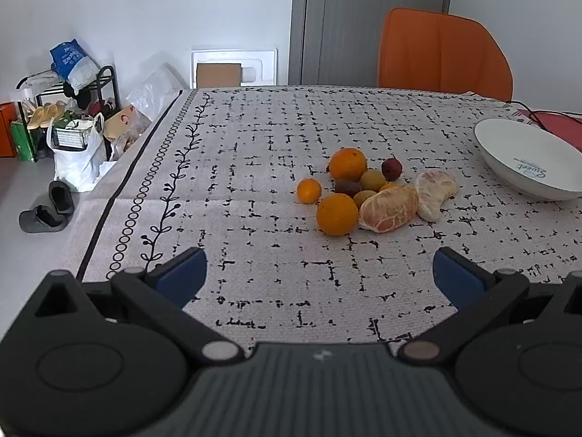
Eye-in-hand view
Q: How wide should I open the fingers to get around the small orange at (336, 211)? Reply in plain English.
A: roughly 3.7 centimeters
Q: How much is the distance from the small orange at (336, 211) to the plate at (541, 165)? Reply in plain English.
A: Approximately 36.2 centimeters.
